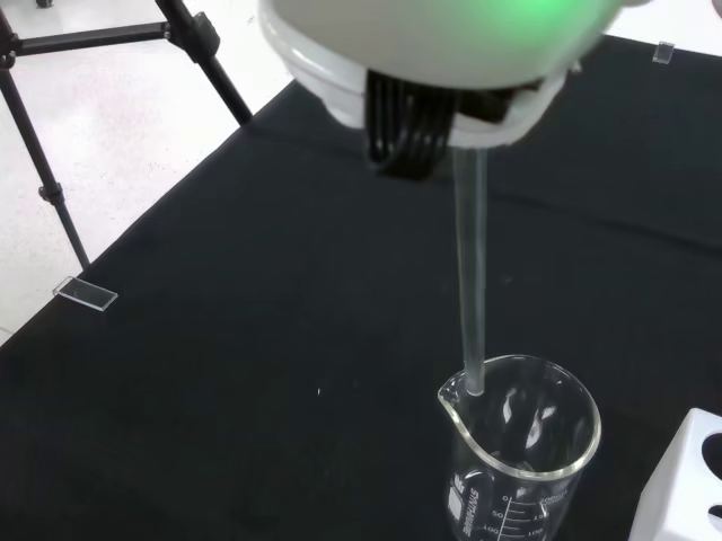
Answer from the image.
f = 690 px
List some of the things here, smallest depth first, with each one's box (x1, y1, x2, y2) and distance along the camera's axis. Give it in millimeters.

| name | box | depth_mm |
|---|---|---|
| white rack with holes | [629, 409, 722, 541] | 305 |
| clear glass beaker | [438, 355, 601, 541] | 371 |
| black tripod | [0, 0, 253, 269] | 641 |

